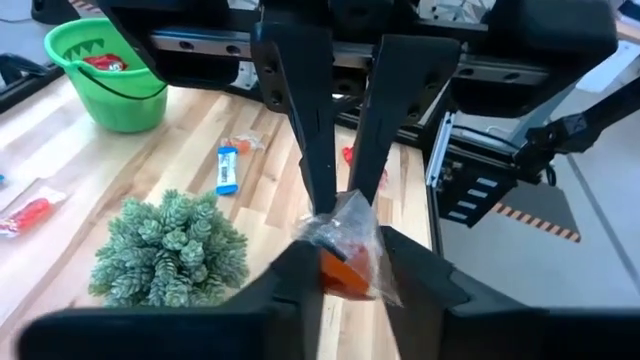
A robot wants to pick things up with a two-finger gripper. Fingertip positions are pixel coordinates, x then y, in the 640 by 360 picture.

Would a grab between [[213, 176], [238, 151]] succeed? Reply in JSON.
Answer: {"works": false, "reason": "slips"}

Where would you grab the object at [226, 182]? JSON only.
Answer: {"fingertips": [[212, 170], [241, 171]]}

